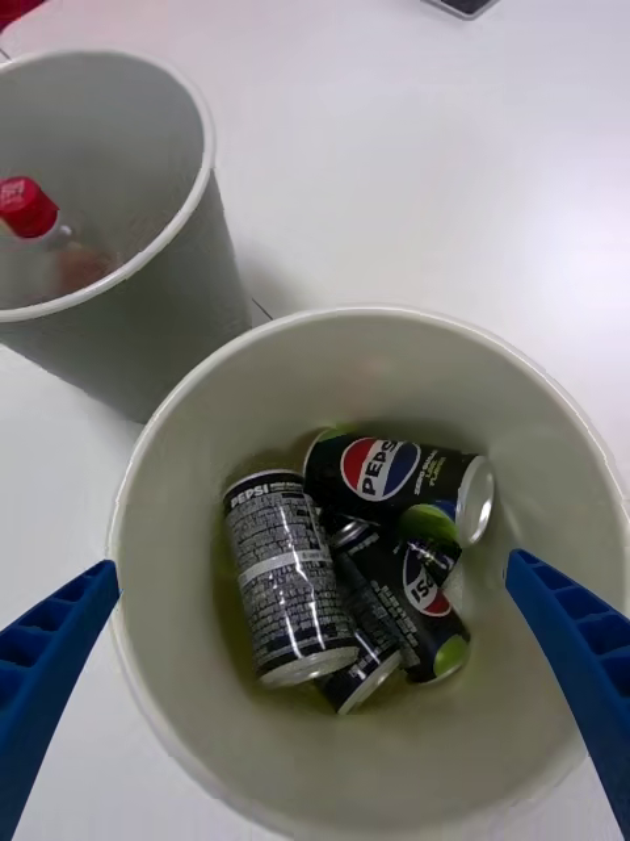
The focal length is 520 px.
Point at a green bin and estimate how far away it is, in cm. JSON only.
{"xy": [550, 435], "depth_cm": 22.9}
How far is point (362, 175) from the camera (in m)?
0.563
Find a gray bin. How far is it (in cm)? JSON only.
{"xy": [158, 302], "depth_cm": 30.7}
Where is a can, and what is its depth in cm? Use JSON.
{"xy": [284, 564], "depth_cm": 26.7}
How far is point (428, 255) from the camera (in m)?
0.512
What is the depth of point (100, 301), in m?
0.274
